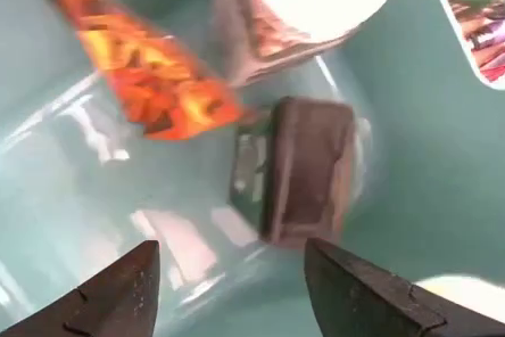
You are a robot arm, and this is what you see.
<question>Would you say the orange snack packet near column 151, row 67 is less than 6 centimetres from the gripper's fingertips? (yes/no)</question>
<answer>No</answer>
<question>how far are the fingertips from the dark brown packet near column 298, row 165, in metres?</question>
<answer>About 0.050 metres</answer>
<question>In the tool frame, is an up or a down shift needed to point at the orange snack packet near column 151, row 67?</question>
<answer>Up</answer>
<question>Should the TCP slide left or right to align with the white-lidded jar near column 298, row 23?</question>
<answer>Right</answer>
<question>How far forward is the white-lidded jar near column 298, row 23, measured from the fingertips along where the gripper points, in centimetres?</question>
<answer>About 2.4 centimetres</answer>
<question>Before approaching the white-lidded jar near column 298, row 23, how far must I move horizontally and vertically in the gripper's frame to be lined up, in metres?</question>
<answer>Right: 0.017 metres, up: 0.065 metres</answer>
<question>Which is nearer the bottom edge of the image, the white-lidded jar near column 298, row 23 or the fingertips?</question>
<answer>The fingertips</answer>
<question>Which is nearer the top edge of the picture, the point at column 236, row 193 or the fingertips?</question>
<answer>The point at column 236, row 193</answer>
